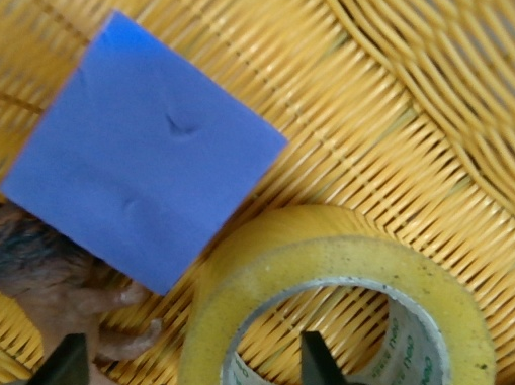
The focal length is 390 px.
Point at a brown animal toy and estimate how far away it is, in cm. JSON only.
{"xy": [58, 268], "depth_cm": 15.3}
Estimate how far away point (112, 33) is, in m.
0.098
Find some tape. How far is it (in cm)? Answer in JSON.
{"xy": [341, 268], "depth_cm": 12.3}
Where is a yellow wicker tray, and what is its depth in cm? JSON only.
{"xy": [422, 77], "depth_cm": 14.1}
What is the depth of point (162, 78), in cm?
10.0
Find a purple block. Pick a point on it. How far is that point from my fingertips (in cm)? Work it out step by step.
Where the fingertips would meet: at (195, 341), depth ≈ 16.4 cm
Purple block: at (143, 151), depth ≈ 10.3 cm
Forward = object depth − fingertip depth = 10.3 − 16.4 = -6.1 cm
Right of the fingertips ≈ -1.0 cm
Down from the fingertips ≈ -7.2 cm
Distance = √(forward² + right² + down²) = √((-6.1)² + (-1.0)² + (-7.2)²) = 9.5 cm
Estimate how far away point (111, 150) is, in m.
0.103
